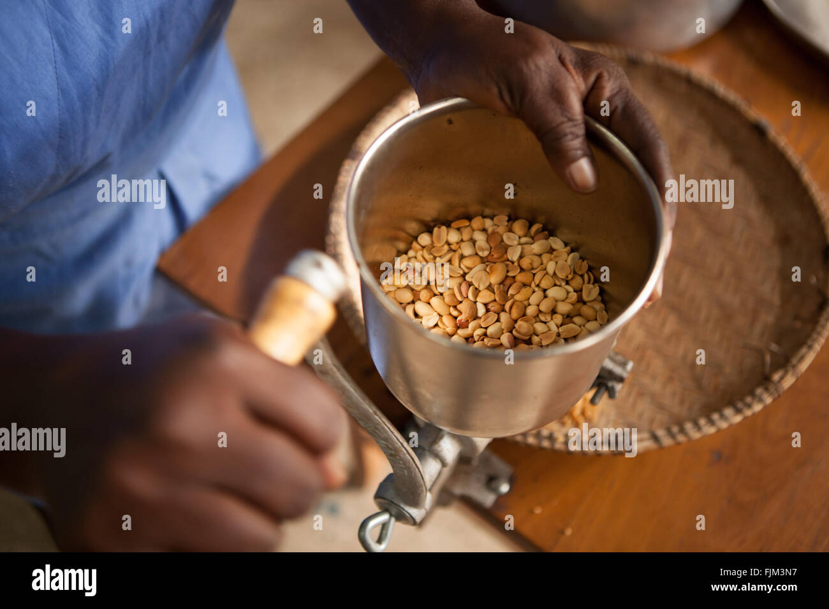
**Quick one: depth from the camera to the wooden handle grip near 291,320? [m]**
The camera is 0.386m from the wooden handle grip near 291,320.

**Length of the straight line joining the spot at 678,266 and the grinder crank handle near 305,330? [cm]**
Somewhere around 28.5cm.

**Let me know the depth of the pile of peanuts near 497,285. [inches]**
Roughly 19.4in.

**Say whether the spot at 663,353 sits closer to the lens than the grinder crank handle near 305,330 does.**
Nope.

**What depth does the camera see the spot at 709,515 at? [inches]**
The camera is 20.6in from the spot at 709,515.

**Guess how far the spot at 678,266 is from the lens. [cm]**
The depth is 57.8cm.

